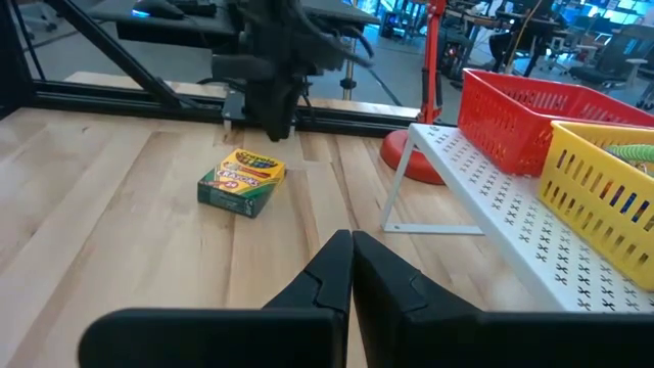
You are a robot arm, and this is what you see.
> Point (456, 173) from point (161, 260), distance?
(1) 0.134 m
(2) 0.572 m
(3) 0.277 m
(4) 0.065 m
3
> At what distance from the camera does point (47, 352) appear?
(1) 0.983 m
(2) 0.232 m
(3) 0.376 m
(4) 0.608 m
2
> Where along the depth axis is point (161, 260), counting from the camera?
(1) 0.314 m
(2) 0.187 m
1
